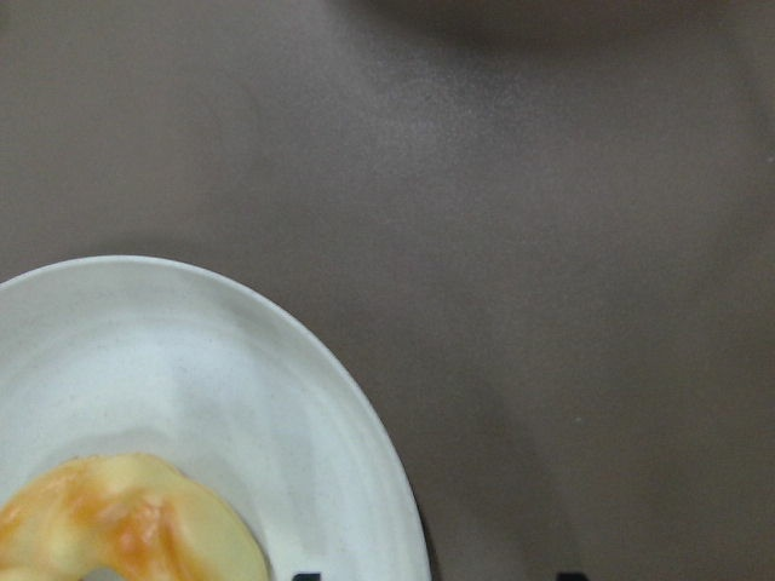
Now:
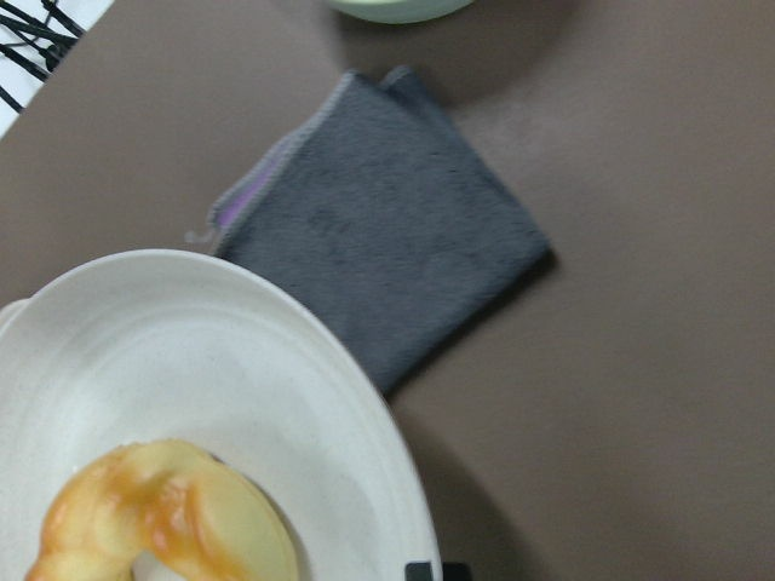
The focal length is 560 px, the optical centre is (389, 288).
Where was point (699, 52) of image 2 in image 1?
out of view
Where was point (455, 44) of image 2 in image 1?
out of view
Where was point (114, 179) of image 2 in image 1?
out of view
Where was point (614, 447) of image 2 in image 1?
out of view
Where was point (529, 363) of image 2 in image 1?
out of view
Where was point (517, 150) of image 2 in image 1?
out of view
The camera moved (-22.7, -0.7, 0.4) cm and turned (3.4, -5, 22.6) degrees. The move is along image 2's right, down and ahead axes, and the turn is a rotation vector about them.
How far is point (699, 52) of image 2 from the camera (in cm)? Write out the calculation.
Match in image 1: out of view, so can't triangulate
Estimated depth ≈ 23.0 cm
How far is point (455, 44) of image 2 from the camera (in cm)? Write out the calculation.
Match in image 1: out of view, so can't triangulate
Estimated depth ≈ 26.1 cm
